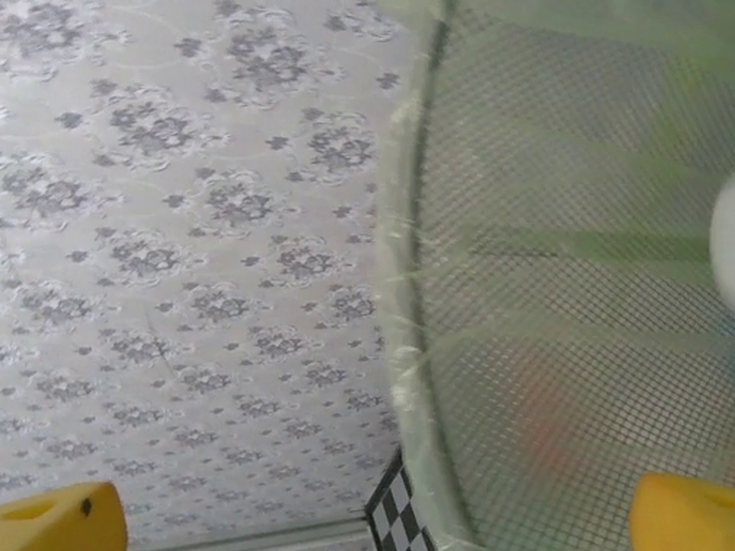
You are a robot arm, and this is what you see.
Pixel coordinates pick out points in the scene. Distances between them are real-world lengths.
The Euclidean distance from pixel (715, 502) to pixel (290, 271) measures 0.438 meters.
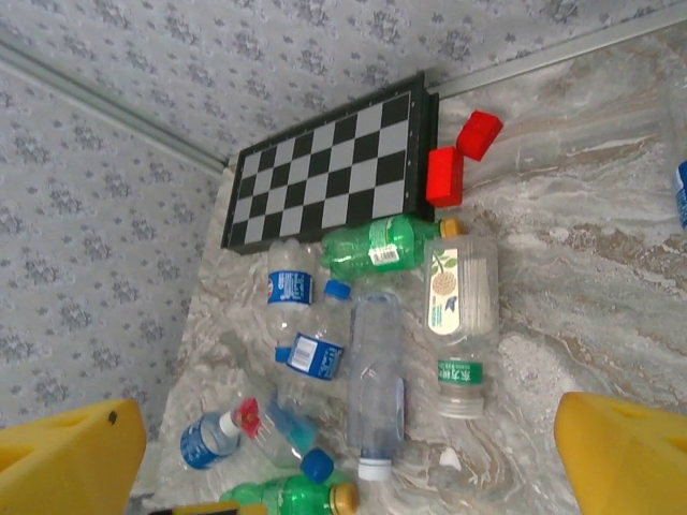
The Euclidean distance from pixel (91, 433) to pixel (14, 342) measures 0.692 meters.
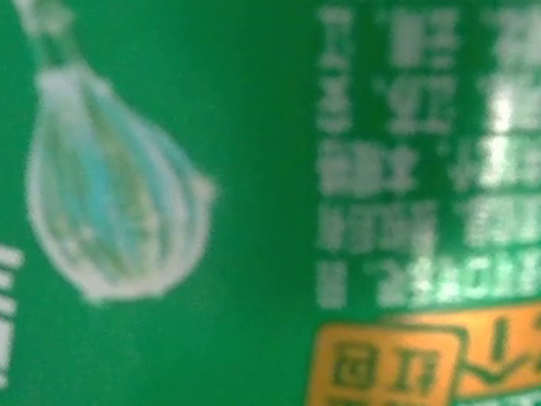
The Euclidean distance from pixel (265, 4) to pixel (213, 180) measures 0.014 meters.
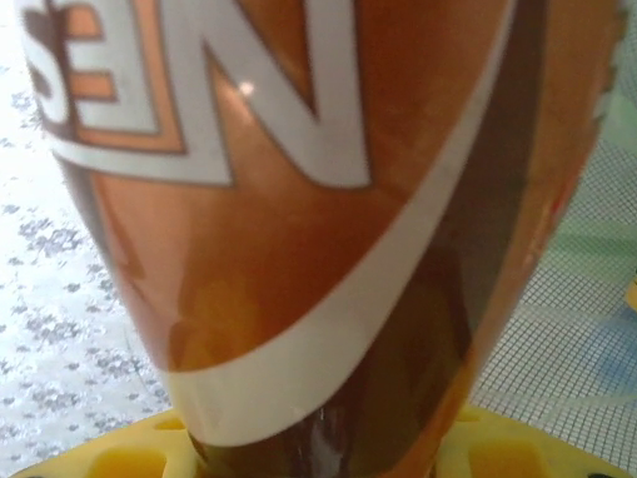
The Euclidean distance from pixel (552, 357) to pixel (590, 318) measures 0.038 meters.
